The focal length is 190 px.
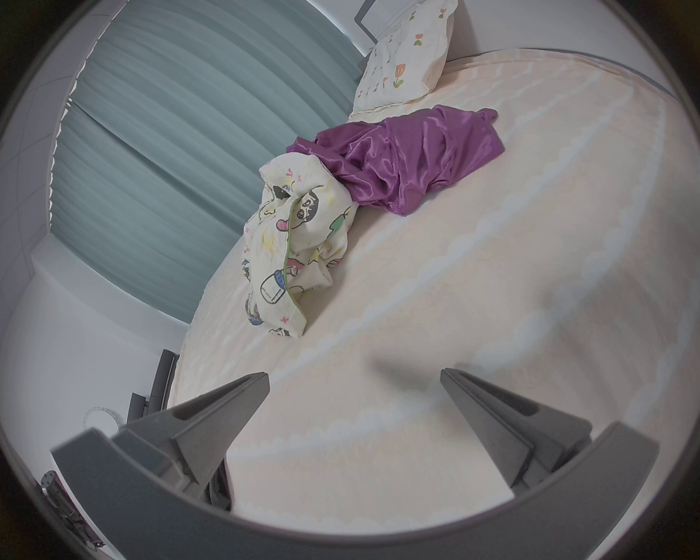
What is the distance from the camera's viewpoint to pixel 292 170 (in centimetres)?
17.9

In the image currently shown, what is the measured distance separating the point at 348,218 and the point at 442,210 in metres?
0.102

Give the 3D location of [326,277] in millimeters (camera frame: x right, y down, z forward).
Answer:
(-25, -3, 208)

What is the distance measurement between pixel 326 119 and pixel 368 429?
154.1 cm

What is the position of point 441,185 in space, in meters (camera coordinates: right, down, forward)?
(0.090, -0.093, 0.163)

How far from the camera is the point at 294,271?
0.635ft

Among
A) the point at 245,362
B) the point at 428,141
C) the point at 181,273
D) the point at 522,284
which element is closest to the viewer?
the point at 522,284

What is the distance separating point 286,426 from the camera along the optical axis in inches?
5.98

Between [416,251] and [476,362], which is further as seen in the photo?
[416,251]

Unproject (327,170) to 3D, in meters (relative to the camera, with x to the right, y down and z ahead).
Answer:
(-0.022, -0.108, 0.168)

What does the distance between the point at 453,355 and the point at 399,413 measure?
1.96 inches

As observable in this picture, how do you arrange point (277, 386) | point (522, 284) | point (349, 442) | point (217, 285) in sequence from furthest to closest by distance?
point (217, 285) → point (277, 386) → point (349, 442) → point (522, 284)

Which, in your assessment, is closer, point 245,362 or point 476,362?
point 476,362

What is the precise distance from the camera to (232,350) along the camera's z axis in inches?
12.68

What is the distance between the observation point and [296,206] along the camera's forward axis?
0.191 m

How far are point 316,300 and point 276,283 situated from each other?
6.7cm

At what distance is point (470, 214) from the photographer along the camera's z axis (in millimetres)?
136

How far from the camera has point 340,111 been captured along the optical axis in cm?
103.2

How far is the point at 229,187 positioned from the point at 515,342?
5.480 ft

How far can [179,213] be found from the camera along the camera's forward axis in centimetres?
118.8

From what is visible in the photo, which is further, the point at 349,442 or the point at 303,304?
the point at 303,304

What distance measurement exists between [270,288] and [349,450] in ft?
0.472

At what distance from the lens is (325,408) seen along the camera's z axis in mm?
137
